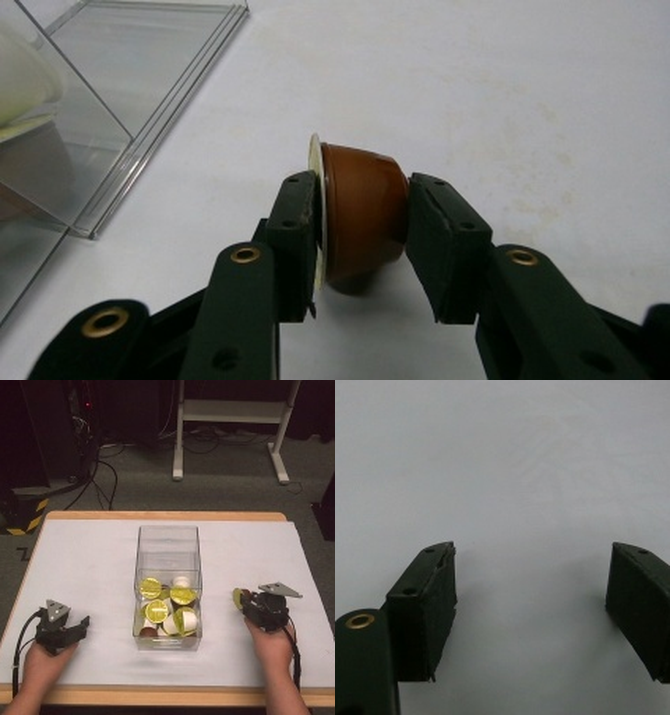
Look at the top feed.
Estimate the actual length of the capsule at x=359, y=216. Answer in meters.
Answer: 0.039
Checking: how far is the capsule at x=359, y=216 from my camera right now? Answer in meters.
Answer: 0.094
